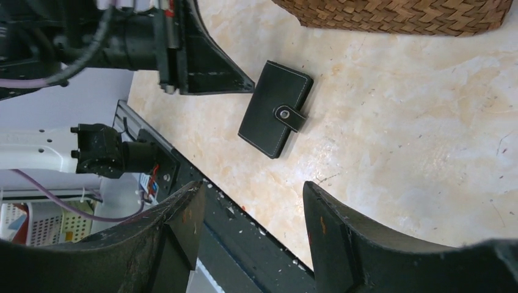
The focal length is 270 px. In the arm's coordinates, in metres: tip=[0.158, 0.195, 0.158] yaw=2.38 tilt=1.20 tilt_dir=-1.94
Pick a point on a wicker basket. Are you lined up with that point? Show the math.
Wicker basket: at (454, 18)
Where the gripper would land if it went straight down: (361, 188)
Error right in the picture ≈ 0.092 m
Error up in the picture ≈ 0.117 m
Picture right, in the arm's axes = (cos(yaw), sin(yaw)) = (cos(2.38), sin(2.38)) = (-0.724, 0.690)
Picture up, in the arm's axes = (-sin(yaw), cos(yaw)) = (-0.690, -0.724)
Move = error right × picture right + error up × picture up = 0.092 × (-0.724, 0.690) + 0.117 × (-0.690, -0.724) = (-0.147, -0.021) m
Goal = tip + move = (0.158, 0.195) + (-0.147, -0.021) = (0.011, 0.174) m
Distance to move = √((-0.147)² + (-0.021)²) = 0.148 m
Lined up (within 0.02 m)? 0.148 ≥ 0.02, so no
